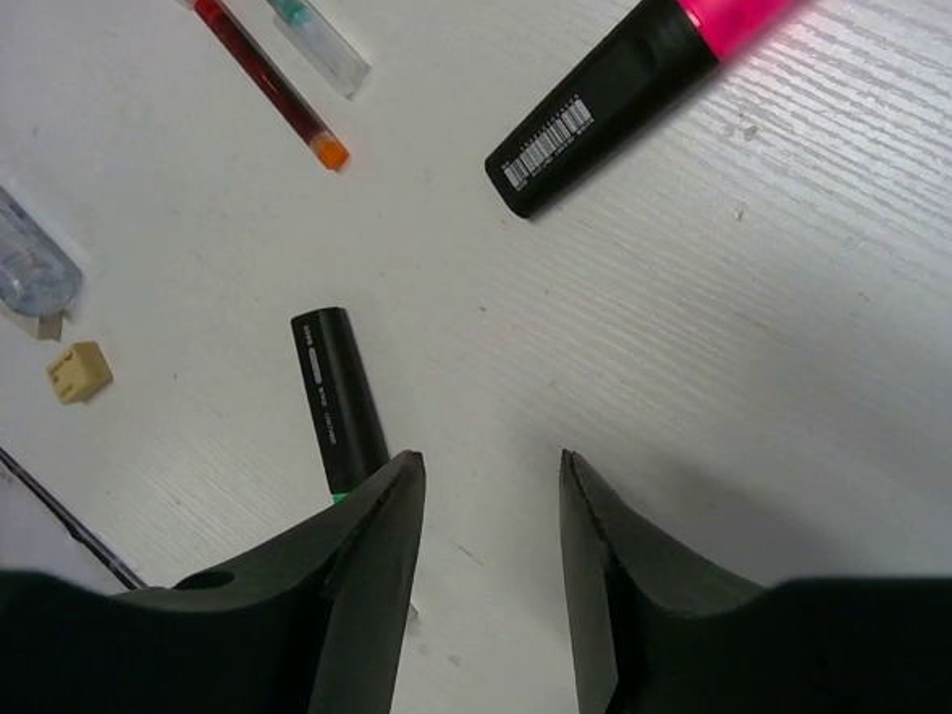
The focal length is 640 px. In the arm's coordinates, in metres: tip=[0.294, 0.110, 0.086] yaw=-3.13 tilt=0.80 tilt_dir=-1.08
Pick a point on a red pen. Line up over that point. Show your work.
Red pen: at (238, 42)
Spot straight below the gripper: (594, 406)
Gap right in the picture ≈ -0.142 m
Gap up in the picture ≈ 0.131 m
Picture right, in the arm's axes = (cos(yaw), sin(yaw)) = (cos(-3.13), sin(-3.13)) = (-1.000, -0.012)
Picture up, in the arm's axes = (-sin(yaw), cos(yaw)) = (0.012, -1.000)
Move = gap right × picture right + gap up × picture up = -0.142 × (-1.000, -0.012) + 0.131 × (0.012, -1.000) = (0.144, -0.129) m
New position = tip + move = (0.294, 0.110) + (0.144, -0.129) = (0.438, -0.019) m
Distance to move = √(0.144² + (-0.129)²) = 0.193 m
Lined up before the move (within 0.02 m)? 0.193 ≥ 0.02, so no
